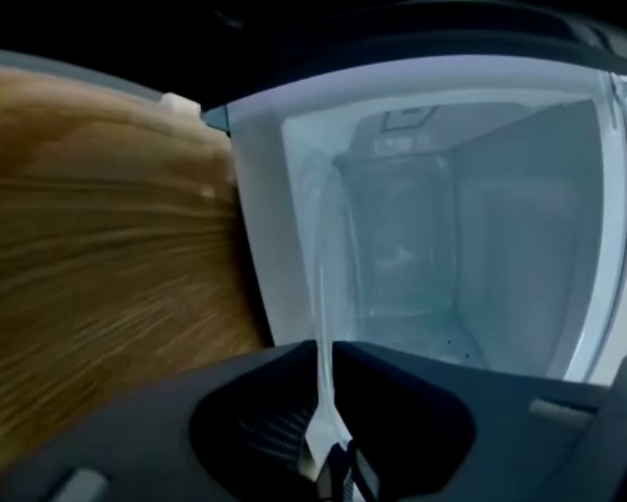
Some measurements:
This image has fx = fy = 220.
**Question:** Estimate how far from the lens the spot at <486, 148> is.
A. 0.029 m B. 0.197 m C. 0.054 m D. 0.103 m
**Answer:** B. 0.197 m

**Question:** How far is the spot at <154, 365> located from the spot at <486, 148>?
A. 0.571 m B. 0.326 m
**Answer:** B. 0.326 m

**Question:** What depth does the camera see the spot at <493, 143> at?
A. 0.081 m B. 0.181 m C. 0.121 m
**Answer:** B. 0.181 m

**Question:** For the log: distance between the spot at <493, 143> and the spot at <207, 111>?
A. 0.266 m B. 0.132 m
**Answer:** A. 0.266 m

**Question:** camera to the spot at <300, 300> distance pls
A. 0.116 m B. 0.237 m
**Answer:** A. 0.116 m

